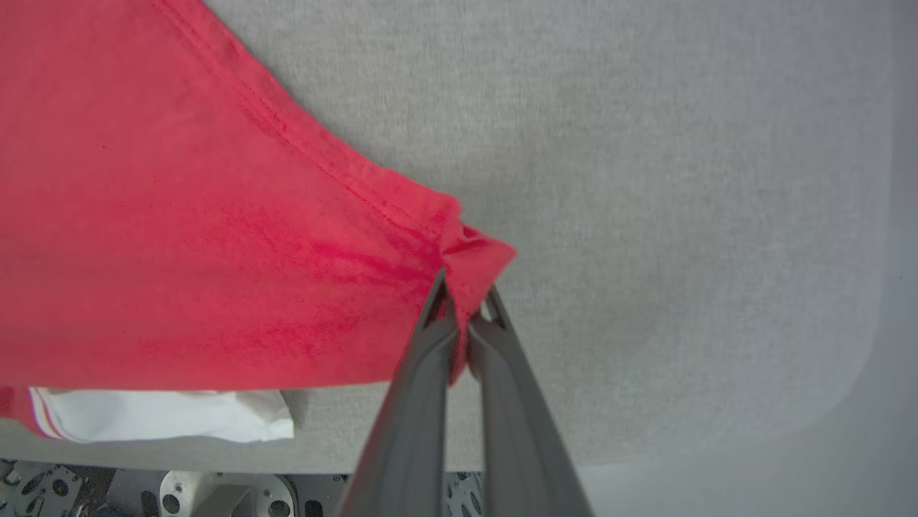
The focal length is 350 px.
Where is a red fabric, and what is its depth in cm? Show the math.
Pixel: (224, 255)
Opposite edges: (256, 62), (256, 388)
Apparent span = 388 − 62 = 326 px
Actual span ≈ 15.6 cm
Distance from the camera = focal length × actual span ÷ apparent span = 350 × 15.6 ÷ 326 = 16.7 cm
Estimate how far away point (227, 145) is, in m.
0.16
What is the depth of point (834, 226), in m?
0.18
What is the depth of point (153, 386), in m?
0.17
